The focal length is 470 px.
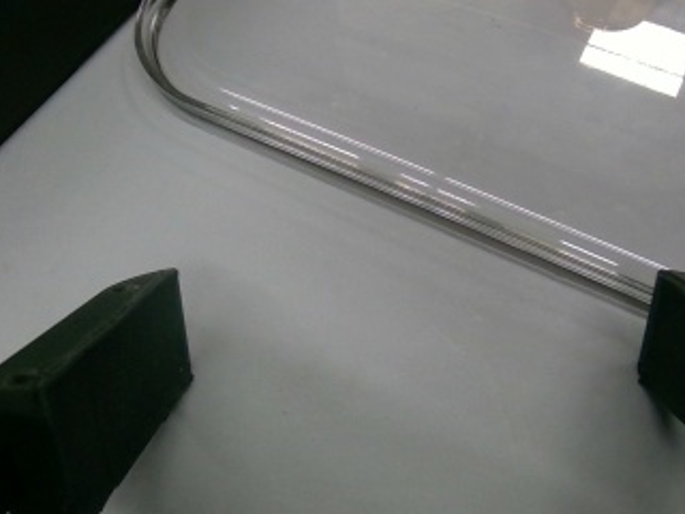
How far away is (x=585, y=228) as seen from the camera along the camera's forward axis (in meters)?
0.15

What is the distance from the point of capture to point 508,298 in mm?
140

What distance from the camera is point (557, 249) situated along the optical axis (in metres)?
0.14

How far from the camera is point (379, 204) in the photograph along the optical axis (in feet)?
0.51

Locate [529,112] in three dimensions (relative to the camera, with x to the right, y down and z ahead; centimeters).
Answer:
(6.8, -5.3, 16.5)

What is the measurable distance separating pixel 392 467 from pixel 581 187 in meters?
0.11

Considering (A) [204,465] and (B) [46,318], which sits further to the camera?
(B) [46,318]

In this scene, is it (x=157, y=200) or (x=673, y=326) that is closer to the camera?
(x=673, y=326)

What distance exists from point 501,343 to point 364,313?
42mm

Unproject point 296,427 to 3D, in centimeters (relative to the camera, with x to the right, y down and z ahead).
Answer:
(-1.3, 4.8, 13.1)

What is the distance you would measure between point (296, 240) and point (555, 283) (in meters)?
0.08

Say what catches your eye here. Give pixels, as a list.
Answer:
- clear lid (401, 183)

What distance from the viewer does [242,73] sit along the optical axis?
7.20 inches

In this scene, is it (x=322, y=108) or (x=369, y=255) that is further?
(x=322, y=108)

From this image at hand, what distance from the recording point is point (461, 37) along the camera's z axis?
181 mm

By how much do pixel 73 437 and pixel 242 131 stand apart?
0.12 m

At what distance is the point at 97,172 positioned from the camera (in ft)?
0.56

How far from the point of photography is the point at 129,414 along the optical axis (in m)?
0.08
